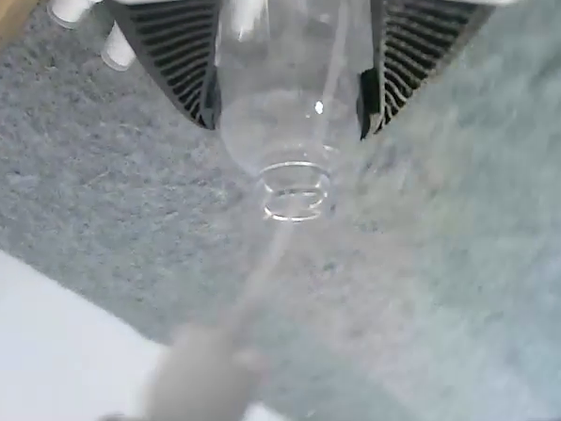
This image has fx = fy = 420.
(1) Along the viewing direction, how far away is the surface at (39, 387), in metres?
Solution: 0.395
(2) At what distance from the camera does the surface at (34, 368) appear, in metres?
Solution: 0.401
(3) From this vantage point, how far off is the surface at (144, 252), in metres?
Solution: 0.380
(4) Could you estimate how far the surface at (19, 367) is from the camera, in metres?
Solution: 0.392
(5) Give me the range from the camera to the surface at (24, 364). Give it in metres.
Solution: 0.397
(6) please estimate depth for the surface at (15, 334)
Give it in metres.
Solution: 0.403
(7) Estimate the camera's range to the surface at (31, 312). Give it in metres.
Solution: 0.424
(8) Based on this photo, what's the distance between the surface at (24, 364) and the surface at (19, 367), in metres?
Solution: 0.006
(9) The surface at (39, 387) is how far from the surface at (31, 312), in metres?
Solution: 0.074
